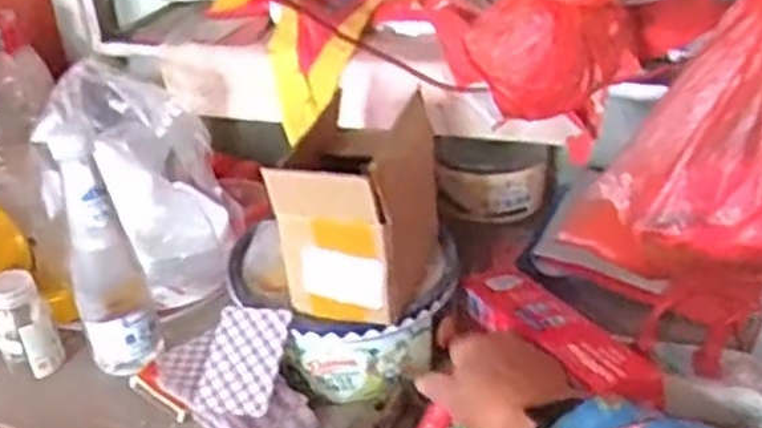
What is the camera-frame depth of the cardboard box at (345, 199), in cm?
64.2
